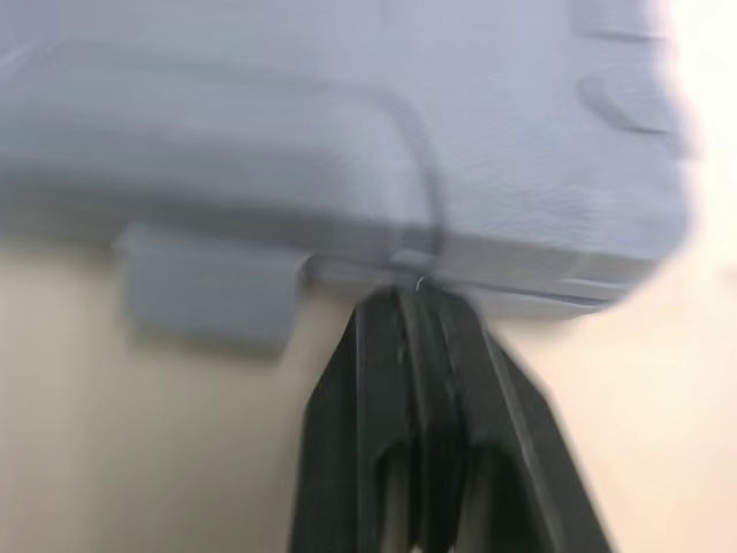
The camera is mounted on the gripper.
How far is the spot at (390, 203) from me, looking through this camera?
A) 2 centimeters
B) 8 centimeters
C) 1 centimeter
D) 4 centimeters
B
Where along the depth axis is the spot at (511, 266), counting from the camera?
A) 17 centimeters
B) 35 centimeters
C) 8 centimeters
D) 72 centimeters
C
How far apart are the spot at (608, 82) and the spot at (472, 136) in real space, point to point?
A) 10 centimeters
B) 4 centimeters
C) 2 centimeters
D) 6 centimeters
B
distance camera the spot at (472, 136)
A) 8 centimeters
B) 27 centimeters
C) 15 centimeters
A
